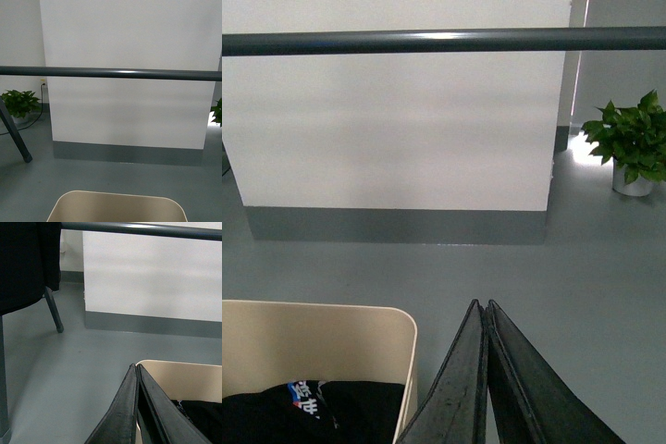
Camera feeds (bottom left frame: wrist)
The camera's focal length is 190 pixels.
Report the depth value at the hamper seen at [209, 381]. Approx. 24.5 inches
How far does the camera sit from the point at [101, 424]? Approx. 2.4 inches
i need the depth for the point at [119, 402] Approx. 2.7 inches
Distance of the point at [1, 253] from the lens? Approx. 14.1 inches
Would you say the point at [16, 298] is behind the point at [161, 392], depth-wise, from the camera's view? Yep
